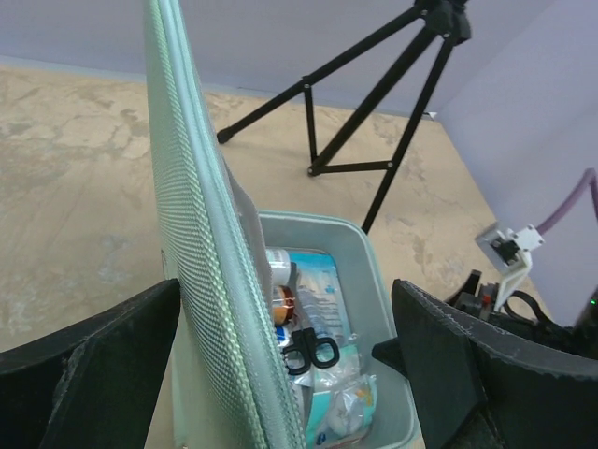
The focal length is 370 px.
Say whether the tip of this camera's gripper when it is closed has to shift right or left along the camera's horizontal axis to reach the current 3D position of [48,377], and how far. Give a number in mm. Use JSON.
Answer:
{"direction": "left", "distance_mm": 42}

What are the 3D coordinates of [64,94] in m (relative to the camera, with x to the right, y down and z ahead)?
(-0.297, -0.163, 0.443)

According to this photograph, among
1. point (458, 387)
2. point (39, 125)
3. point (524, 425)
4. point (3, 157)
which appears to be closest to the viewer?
point (524, 425)

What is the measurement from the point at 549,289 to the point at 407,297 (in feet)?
2.50

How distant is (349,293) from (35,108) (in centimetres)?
43.3

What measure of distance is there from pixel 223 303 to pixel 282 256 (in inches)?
12.72

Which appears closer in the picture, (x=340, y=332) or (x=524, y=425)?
(x=524, y=425)

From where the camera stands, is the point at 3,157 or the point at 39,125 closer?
the point at 3,157

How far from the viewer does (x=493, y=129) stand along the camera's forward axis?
2.646 feet

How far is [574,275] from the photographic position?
692mm

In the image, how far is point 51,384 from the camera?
7.1cm

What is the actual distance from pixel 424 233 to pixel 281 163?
285mm

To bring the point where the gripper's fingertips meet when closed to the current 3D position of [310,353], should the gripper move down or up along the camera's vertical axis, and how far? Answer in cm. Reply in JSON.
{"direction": "down", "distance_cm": 10.7}

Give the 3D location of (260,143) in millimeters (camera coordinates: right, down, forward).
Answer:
(-69, -129, 563)

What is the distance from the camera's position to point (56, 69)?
0.46m

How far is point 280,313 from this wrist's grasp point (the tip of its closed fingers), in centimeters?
24.9

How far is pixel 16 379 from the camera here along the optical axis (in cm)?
6.3

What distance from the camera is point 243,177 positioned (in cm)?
51.5

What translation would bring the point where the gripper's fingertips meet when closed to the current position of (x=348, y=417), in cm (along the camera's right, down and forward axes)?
(5.3, 16.9, 22.1)

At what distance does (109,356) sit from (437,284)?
57.7cm

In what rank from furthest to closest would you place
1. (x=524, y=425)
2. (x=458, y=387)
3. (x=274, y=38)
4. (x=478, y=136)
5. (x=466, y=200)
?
(x=478, y=136), (x=466, y=200), (x=274, y=38), (x=458, y=387), (x=524, y=425)

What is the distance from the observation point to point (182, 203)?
4.78 inches

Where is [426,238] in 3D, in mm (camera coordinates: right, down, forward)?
(215, 19, 645)

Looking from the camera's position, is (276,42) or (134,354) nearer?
(134,354)

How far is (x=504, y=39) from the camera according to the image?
747mm

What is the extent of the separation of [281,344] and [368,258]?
0.474 ft

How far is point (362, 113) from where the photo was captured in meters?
0.47
